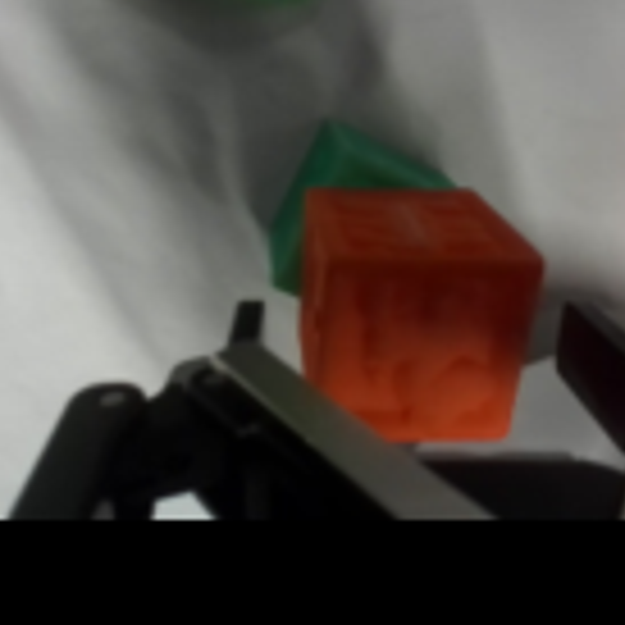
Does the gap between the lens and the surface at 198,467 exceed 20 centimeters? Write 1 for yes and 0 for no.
0
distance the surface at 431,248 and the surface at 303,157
Around 10.1 centimeters, point to point.
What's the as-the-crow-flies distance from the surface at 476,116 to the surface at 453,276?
Approximately 11.5 centimeters.
